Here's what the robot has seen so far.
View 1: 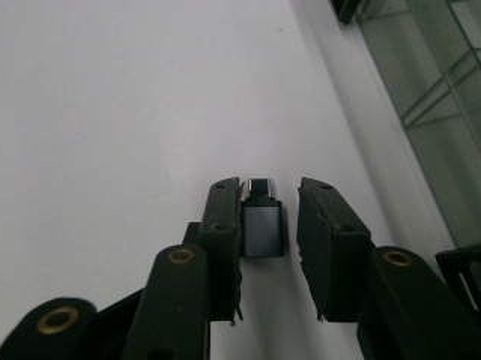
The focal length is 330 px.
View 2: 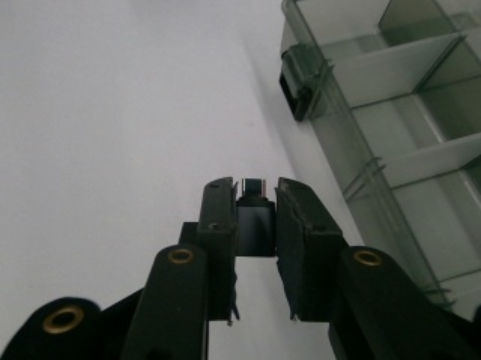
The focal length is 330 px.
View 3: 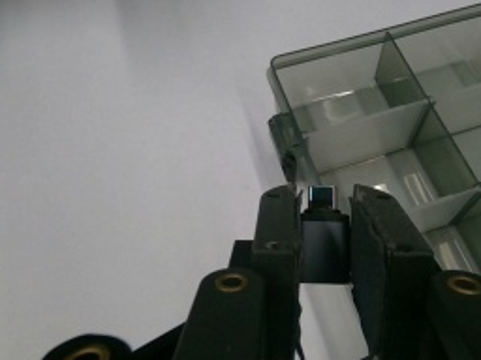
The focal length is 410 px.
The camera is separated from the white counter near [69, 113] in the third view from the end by 12 cm.
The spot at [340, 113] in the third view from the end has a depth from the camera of 12 cm.
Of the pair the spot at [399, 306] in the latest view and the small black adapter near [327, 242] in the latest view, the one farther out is the small black adapter near [327, 242] in the latest view.
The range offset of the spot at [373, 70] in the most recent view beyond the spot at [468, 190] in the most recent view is 7 cm.
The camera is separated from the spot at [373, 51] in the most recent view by 21 cm.
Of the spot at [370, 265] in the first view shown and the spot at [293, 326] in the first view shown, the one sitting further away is the spot at [293, 326] in the first view shown.
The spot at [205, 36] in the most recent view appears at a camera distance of 28 cm.
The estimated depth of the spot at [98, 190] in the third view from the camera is 23 cm.
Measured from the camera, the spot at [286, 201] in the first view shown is 11 cm away.
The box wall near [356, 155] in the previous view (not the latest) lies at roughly 13 cm from the camera.
